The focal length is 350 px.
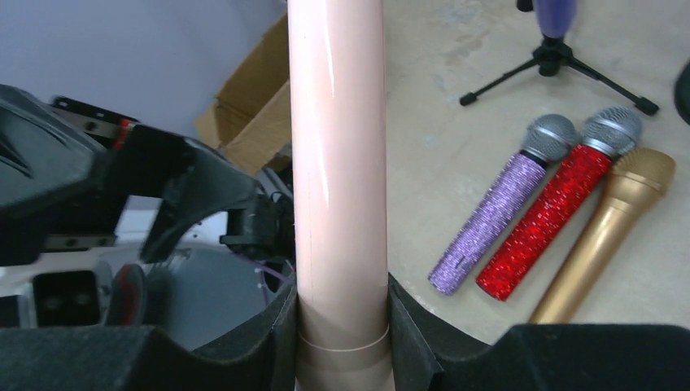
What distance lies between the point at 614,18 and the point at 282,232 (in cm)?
50.7

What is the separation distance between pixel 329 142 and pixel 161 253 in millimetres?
218

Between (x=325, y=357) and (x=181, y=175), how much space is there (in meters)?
0.188

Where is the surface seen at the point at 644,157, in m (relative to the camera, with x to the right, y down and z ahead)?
(0.273, -0.039, 0.324)

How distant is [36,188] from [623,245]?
456 mm

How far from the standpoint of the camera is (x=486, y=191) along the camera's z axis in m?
0.447

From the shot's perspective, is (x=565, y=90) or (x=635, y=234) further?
(x=565, y=90)

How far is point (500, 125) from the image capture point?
0.459 metres

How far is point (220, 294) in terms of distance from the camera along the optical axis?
71.6cm

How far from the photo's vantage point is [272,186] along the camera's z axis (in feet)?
2.341

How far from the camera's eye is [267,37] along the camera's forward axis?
0.607 meters

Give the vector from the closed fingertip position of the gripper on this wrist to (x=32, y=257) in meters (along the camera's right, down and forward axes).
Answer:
(-0.185, -0.002, 0.060)

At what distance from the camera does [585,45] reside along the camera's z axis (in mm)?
418

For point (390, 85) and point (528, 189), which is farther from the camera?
point (390, 85)

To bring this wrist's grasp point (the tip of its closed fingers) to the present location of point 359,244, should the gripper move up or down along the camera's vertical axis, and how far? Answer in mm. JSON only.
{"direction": "up", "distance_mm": 21}

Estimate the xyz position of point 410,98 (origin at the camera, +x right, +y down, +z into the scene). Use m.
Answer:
(0.094, -0.160, 0.558)

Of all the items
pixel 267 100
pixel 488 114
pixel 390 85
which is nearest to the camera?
pixel 488 114

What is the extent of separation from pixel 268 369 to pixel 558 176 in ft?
1.269

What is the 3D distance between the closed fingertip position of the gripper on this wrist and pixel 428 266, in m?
0.346

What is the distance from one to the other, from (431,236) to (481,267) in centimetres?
7.7

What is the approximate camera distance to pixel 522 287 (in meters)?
0.395

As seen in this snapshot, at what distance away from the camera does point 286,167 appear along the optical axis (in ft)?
2.291

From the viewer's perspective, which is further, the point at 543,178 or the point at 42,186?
the point at 543,178

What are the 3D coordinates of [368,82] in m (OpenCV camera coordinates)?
(0.005, -0.037, 0.112)

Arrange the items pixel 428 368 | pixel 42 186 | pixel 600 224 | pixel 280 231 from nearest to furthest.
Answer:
1. pixel 428 368
2. pixel 42 186
3. pixel 600 224
4. pixel 280 231

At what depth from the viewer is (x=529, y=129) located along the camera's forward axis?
1.300 feet

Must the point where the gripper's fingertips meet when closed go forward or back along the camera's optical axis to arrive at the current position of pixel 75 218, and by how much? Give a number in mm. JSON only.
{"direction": "forward", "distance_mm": 84}
